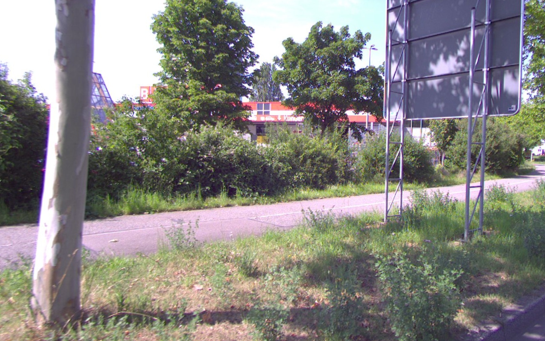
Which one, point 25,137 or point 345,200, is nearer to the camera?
point 25,137

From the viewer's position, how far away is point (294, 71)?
71.9 feet

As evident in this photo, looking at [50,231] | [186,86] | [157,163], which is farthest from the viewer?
[186,86]

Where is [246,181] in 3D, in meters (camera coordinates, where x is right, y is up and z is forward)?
(-0.78, -0.31, 12.32)

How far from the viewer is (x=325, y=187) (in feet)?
48.4

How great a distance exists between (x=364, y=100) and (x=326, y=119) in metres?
2.70

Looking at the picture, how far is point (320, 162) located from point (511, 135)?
2269 cm

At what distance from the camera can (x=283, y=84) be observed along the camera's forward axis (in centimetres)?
2411

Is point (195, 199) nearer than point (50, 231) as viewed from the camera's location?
No

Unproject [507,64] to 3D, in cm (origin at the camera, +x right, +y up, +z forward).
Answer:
(400, 173, 659)

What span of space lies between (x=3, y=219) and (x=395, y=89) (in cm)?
791

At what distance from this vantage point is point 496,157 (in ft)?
88.2

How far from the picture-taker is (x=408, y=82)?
8.25 meters

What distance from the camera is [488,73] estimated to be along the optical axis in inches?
266

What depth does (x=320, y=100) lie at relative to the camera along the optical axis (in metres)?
22.2

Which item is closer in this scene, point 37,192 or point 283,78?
point 37,192

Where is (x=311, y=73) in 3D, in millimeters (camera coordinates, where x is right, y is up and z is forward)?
(2090, 4942, 21134)

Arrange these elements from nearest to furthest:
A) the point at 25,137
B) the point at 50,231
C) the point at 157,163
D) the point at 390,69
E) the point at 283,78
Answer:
the point at 50,231, the point at 390,69, the point at 25,137, the point at 157,163, the point at 283,78

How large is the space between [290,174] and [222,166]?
9.42 ft

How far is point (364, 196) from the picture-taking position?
1369 centimetres

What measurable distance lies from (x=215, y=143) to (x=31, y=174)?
16.2ft

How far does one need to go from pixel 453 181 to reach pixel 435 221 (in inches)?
570

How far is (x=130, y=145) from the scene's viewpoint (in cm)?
1144
